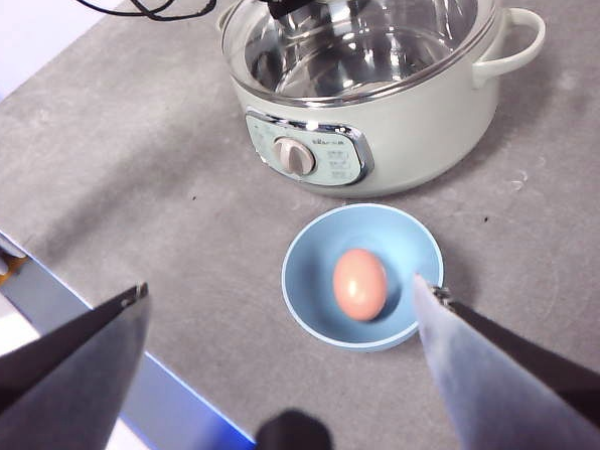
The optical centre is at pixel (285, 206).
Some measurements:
**Report the vector from the camera to the egg as three numbers in centimetres, with axes x right, y down, z forward.**
(5.8, 5.1, 35.9)

